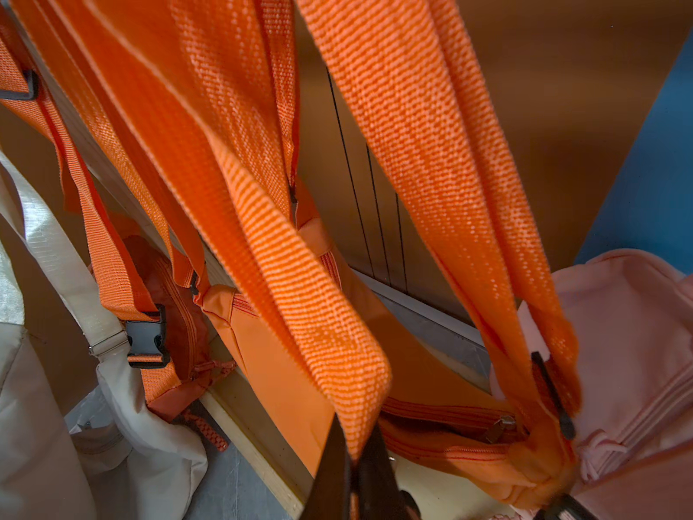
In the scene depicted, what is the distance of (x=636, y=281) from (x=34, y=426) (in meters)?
0.54

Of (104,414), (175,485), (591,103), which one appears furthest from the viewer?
(104,414)

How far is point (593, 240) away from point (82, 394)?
0.78 meters

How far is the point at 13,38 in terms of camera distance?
0.618ft

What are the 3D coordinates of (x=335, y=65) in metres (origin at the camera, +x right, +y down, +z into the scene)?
(-0.002, -0.040, 0.064)

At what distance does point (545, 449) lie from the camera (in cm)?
14.2

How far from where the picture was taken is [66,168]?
0.25m

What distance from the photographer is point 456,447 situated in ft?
0.60

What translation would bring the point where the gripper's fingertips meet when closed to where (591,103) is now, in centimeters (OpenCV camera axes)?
(17.0, -15.2, 10.3)

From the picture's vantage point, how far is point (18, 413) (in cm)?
28.3

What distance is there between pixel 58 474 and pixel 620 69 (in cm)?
56.9

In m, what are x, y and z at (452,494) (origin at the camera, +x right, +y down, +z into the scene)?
(0.120, 0.247, 0.331)

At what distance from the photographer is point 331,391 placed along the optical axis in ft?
0.25

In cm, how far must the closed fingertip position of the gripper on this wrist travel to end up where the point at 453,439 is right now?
13.4

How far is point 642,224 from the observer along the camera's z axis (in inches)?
9.04

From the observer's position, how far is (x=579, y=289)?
24.3 centimetres

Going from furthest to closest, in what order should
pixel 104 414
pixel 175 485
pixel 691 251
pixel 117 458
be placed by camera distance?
pixel 104 414, pixel 117 458, pixel 175 485, pixel 691 251

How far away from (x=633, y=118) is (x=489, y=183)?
208mm

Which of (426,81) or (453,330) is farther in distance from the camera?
(453,330)

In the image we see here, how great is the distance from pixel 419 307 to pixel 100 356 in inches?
17.34

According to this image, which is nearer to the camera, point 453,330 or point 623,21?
point 623,21

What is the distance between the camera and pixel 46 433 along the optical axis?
11.86 inches

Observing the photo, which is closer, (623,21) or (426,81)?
(426,81)

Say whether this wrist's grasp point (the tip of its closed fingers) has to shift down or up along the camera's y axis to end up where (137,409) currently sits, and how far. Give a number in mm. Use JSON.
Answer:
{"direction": "down", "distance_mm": 109}

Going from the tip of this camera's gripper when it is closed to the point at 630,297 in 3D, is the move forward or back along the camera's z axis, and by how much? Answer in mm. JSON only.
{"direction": "forward", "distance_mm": 121}

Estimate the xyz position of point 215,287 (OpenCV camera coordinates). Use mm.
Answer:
(-130, 25, 293)

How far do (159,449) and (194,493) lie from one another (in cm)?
9.1
